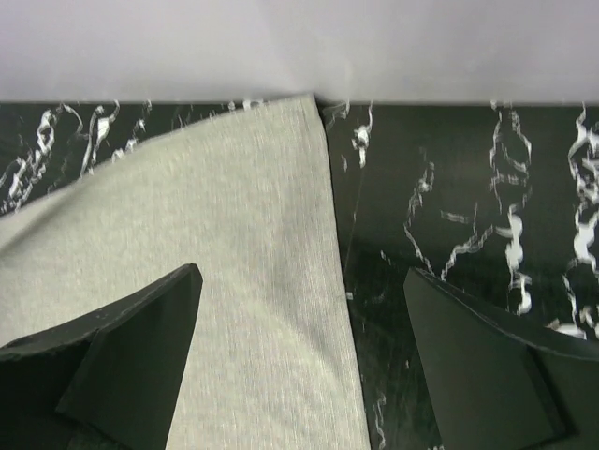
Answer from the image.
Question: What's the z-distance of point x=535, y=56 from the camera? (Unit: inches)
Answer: 6.9

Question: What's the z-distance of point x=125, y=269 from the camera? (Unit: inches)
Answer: 11.6

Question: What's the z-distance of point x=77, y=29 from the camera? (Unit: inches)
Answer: 8.7

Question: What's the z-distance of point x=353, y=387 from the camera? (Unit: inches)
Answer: 8.7

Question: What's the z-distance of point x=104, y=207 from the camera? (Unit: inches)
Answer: 12.4

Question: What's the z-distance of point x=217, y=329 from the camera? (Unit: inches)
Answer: 10.2

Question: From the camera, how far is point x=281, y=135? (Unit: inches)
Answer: 10.5

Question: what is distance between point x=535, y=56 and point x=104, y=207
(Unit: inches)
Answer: 12.7

